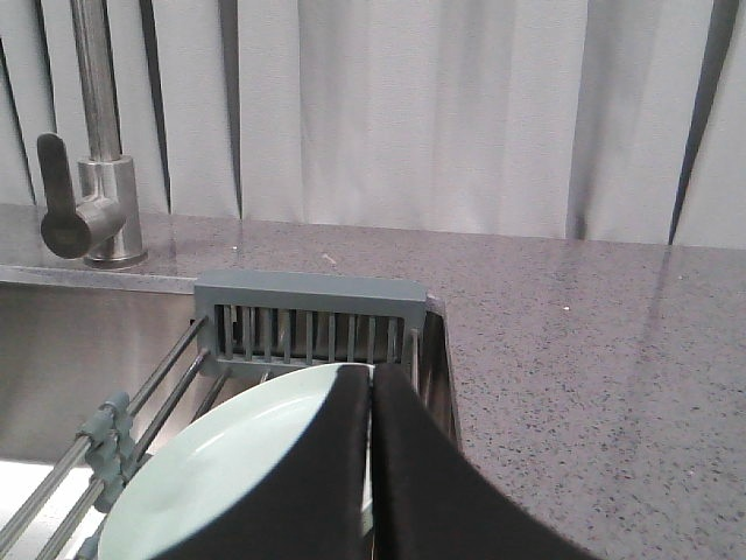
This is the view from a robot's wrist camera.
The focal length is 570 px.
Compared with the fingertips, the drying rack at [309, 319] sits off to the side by five centimetres left.
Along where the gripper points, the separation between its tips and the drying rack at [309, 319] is thirty centimetres.
